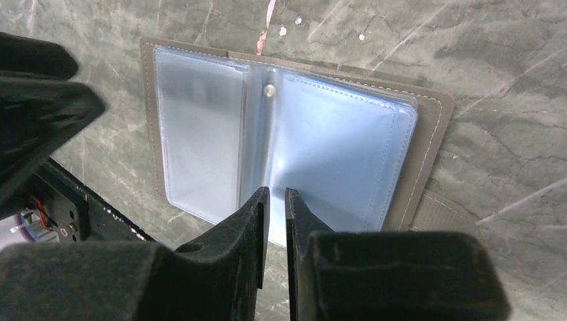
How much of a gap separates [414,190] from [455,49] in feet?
0.19

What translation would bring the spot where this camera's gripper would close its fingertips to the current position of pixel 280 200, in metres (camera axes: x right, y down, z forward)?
(0.001, 0.004, 0.009)

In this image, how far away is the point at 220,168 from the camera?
0.17 meters

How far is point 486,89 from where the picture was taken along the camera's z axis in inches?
4.09

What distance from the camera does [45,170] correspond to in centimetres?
28.8

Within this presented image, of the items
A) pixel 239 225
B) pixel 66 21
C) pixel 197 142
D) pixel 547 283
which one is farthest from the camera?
pixel 66 21

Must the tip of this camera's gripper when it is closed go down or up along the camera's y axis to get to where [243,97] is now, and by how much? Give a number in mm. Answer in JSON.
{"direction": "up", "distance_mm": 48}

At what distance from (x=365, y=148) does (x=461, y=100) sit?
1.58 inches

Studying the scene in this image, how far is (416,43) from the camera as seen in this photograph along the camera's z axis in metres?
0.11

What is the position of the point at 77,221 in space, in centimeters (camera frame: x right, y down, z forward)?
(-20.2, 5.9, 27.5)

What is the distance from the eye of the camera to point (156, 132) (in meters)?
0.19

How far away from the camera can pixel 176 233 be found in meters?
0.23

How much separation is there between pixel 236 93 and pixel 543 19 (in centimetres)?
11.9

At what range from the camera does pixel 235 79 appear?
0.458ft

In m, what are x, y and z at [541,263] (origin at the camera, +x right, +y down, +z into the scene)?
(0.102, 0.042, 0.115)

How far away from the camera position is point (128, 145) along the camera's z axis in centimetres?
21.5

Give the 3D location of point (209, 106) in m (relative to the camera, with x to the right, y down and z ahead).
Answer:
(-0.042, -0.028, 0.154)

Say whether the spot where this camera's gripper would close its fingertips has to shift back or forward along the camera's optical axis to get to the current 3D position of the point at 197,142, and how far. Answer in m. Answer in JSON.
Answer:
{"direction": "forward", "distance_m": 0.018}

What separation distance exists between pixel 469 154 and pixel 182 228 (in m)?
0.19

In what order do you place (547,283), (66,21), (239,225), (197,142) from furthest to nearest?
(66,21) > (197,142) > (547,283) > (239,225)

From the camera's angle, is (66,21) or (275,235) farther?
(66,21)

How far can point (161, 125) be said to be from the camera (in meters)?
0.18

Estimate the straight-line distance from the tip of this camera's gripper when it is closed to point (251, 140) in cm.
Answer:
3.2

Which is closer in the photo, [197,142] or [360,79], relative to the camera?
[360,79]

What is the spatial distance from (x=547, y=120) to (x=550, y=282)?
2.67 inches

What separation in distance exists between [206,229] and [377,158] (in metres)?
0.14

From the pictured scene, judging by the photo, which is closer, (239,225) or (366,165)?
(239,225)
